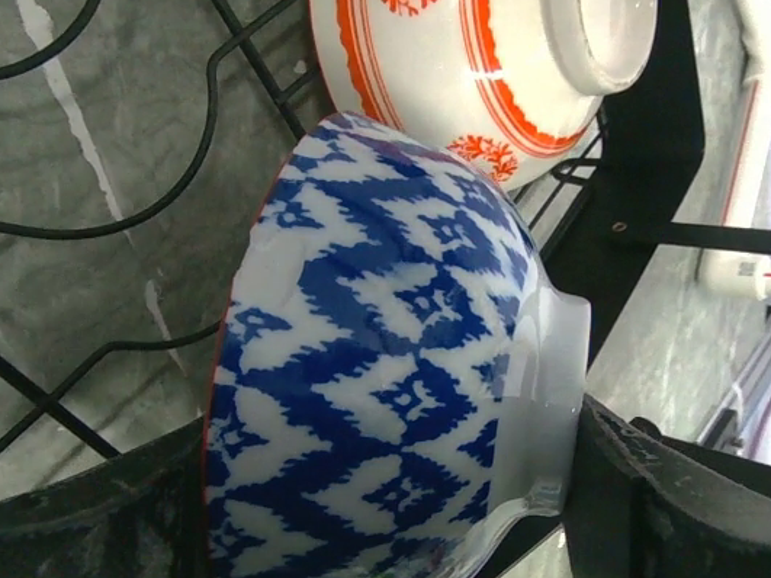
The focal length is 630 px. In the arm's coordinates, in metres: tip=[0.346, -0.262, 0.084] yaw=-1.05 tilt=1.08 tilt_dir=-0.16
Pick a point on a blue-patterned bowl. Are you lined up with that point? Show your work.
Blue-patterned bowl: at (398, 385)
Going straight down, the gripper lands at: (251, 350)
Gap right in the image ≈ -0.048 m (as if seen from straight overhead; perspective puts the point's pixel right of the landing spot)
Gap up in the image ≈ 0.016 m (as if seen from straight overhead; perspective puts the point's pixel below the landing spot)
Image right, in the arm's axes = (cos(yaw), sin(yaw)) = (cos(-1.05), sin(-1.05)) = (0.498, -0.867)
Image up, in the arm's axes = (-sin(yaw), cos(yaw)) = (0.867, 0.498)
Move = gap right · image right + gap up · image up = -0.048 · (0.498, -0.867) + 0.016 · (0.867, 0.498) = (-0.010, 0.050) m
Goal = tip + move = (0.346, -0.262) + (-0.010, 0.050) = (0.336, -0.212) m
Distance to move = √((-0.010)² + 0.050²) = 0.051 m
Lined up (within 0.02 m)? 0.051 ≥ 0.02, so no
